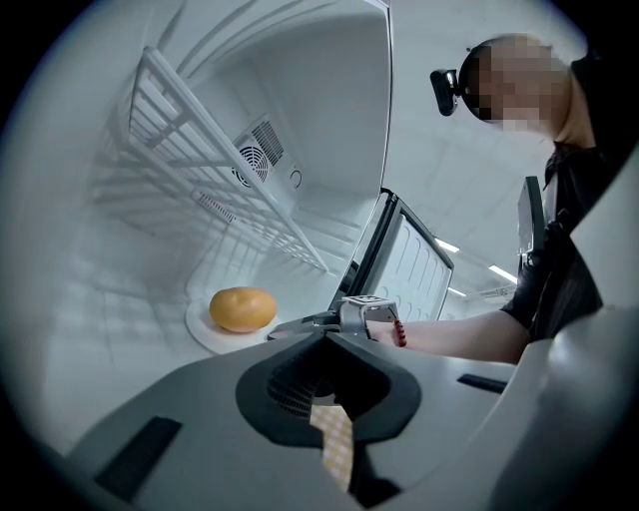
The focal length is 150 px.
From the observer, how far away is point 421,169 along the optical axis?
7.540 ft

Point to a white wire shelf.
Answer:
(216, 169)

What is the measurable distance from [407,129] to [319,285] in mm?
2952

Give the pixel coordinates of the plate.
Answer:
(202, 330)

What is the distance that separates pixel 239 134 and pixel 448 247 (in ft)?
13.36

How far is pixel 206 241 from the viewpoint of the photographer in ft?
0.75

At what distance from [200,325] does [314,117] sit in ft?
1.27

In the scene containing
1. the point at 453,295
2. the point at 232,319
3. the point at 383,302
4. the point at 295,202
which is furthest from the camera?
the point at 453,295

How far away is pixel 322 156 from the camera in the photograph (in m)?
0.31

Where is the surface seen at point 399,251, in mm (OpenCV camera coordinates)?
(209, -16, 375)

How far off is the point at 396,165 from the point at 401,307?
3132mm

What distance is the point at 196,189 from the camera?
17.9 cm

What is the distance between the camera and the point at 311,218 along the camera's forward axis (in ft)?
1.26

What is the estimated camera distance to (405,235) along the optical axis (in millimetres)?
385

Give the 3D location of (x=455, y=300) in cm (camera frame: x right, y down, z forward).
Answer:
(557.6, 183.3, 490.1)

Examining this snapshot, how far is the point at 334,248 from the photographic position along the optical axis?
0.35 m

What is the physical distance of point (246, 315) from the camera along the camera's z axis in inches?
7.23

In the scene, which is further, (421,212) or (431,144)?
(421,212)

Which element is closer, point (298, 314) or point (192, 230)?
point (192, 230)

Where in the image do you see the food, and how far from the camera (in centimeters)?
(242,307), 18.2 centimeters
